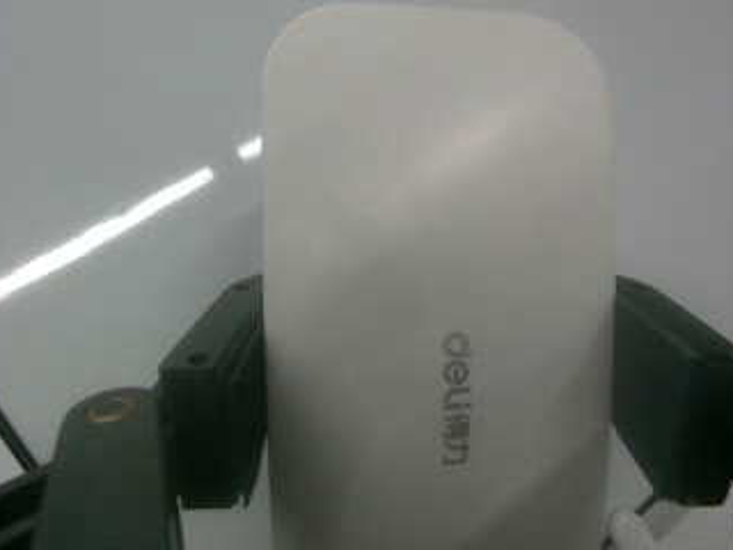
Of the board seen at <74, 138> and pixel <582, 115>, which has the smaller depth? pixel <582, 115>
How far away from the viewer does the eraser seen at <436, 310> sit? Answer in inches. ~3.2 in
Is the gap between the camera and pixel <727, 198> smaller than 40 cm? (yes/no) yes
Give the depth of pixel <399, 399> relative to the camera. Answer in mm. ~82 mm
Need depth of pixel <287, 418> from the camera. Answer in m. ~0.083 m
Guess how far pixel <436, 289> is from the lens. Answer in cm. ~8.2 cm
